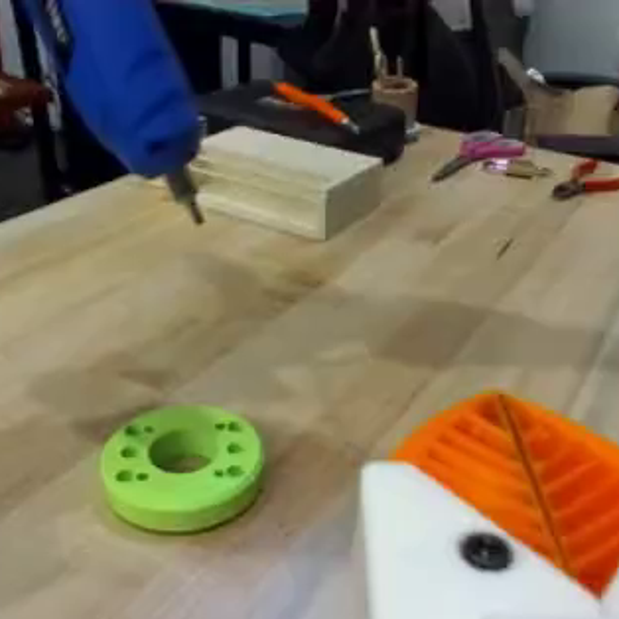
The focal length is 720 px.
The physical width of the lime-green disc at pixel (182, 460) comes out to 8.4 cm.
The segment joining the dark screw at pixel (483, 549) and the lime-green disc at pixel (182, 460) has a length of 31.5 cm.
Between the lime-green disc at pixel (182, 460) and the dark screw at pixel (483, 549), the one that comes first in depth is the dark screw.
